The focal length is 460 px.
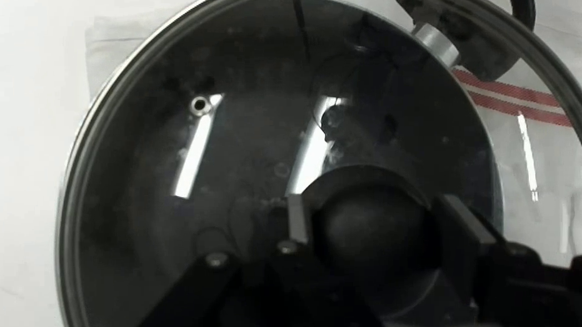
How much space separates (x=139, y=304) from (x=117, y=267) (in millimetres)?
20

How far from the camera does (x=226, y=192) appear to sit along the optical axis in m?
0.217

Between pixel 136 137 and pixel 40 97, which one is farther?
pixel 40 97

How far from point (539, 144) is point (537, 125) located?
0.015 metres

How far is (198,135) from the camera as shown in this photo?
0.219 m

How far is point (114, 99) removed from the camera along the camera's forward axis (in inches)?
8.08

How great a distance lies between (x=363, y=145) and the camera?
224mm

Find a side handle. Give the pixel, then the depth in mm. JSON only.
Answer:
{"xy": [522, 0], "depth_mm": 267}

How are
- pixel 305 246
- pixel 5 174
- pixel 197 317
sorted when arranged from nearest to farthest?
pixel 197 317
pixel 305 246
pixel 5 174

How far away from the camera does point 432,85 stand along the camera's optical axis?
23.1 cm

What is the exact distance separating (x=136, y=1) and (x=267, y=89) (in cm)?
20.1

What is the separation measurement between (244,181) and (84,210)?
2.85 inches

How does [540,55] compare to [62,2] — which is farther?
[62,2]

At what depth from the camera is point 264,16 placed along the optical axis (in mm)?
224

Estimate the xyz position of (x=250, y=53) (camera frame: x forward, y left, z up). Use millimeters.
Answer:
(224, 20, 54)

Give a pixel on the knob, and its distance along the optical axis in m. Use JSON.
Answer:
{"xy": [375, 222], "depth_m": 0.160}

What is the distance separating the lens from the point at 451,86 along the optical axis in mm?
231

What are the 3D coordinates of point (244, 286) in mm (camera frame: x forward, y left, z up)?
(116, 12, -31)

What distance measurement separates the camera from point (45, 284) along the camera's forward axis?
345mm
